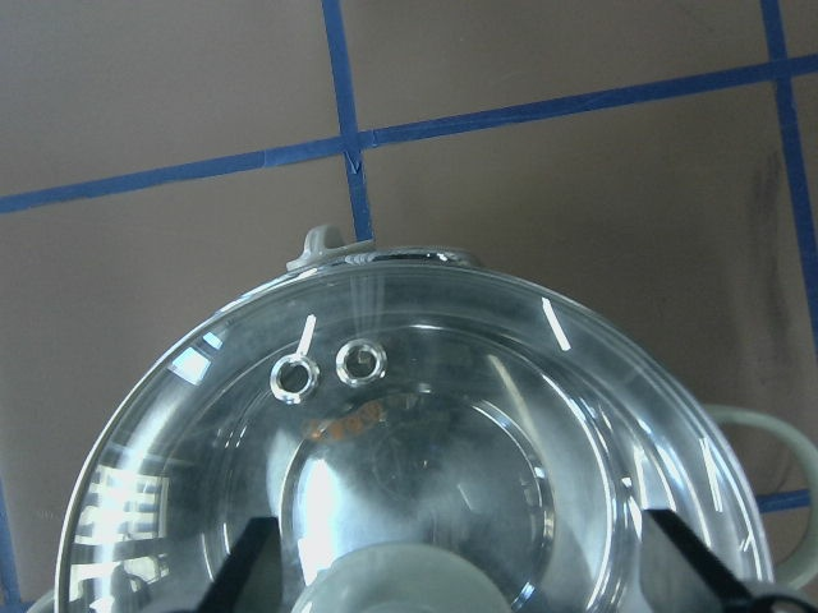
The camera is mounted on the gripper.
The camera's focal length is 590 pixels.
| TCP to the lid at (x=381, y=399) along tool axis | 12 cm |
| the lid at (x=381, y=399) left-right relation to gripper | left |
